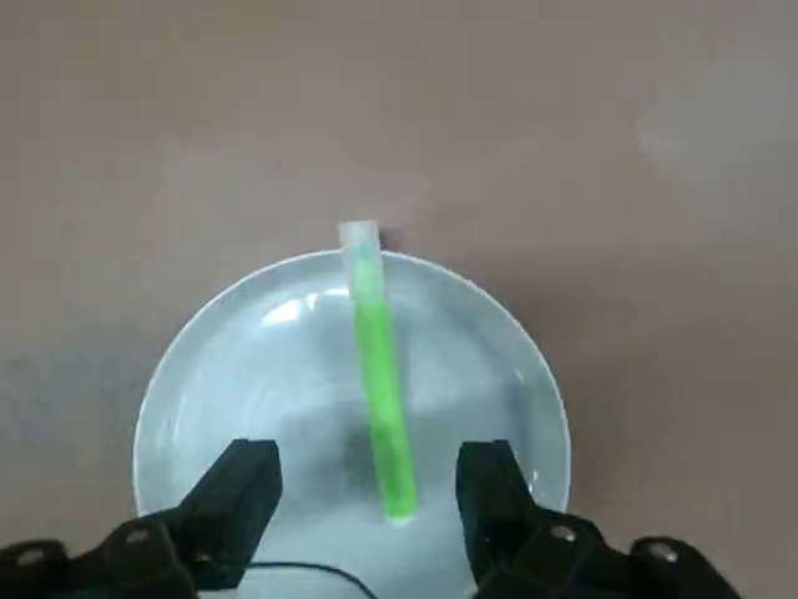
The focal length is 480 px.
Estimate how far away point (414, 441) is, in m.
0.218
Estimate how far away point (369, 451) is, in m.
0.219
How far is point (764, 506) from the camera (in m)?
0.232
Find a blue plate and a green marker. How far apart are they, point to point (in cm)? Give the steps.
Blue plate: pixel (350, 412), depth ≈ 21.8 cm
Green marker: pixel (378, 374), depth ≈ 20.9 cm
Offset across the image ≈ 2.2 cm
Depth offset = 21.8 - 20.9 = 0.9 cm
Straight-line distance = √(offset across the image² + depth offset²) = √(2.2² + 0.9²) = 2.4 cm
